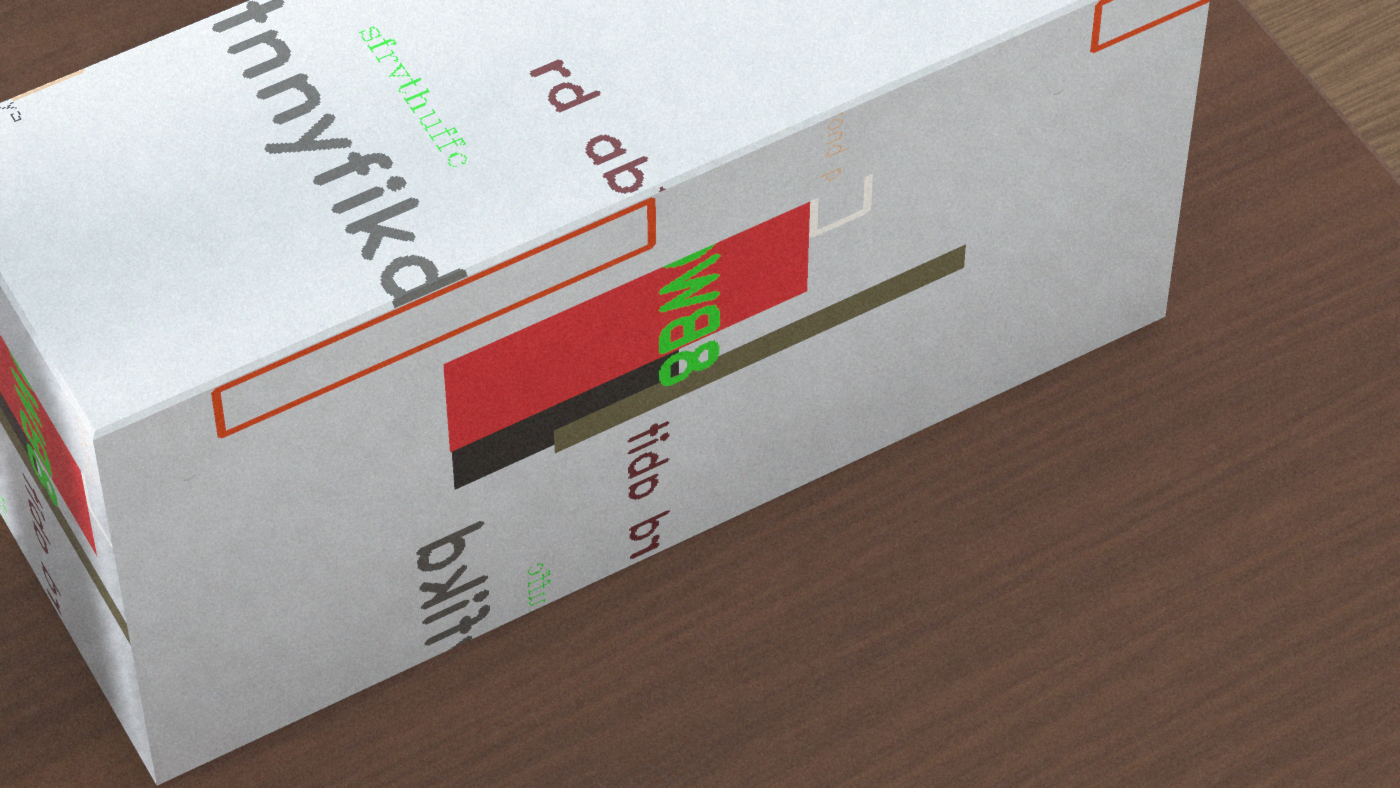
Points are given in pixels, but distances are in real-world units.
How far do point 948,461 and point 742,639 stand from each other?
0.047 m

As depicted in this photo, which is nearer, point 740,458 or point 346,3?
point 346,3

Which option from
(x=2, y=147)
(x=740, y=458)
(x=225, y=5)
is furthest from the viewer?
(x=225, y=5)

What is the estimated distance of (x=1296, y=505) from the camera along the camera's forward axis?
0.699m

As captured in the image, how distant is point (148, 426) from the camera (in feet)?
1.970

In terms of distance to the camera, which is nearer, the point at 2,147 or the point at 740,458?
the point at 2,147

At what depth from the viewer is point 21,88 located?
75.0cm

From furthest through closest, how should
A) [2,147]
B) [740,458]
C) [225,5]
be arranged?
1. [225,5]
2. [740,458]
3. [2,147]

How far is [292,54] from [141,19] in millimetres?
130

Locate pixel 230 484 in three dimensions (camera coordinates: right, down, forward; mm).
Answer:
(-65, 13, 620)

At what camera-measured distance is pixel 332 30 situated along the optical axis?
0.638 meters

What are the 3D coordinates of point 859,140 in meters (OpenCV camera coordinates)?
(0.023, -0.036, 0.638)

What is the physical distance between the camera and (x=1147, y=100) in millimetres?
670

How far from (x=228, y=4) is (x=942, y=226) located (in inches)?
6.15

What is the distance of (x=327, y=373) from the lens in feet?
2.011

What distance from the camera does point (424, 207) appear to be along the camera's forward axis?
0.619 m

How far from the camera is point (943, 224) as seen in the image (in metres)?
0.666

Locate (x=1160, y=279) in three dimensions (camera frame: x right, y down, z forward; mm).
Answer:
(73, -18, 711)

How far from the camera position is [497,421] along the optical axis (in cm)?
64.3

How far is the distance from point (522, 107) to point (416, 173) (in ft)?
0.062

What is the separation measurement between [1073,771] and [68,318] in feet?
0.556

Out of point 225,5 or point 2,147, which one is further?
point 225,5

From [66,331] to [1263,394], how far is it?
20.6 cm
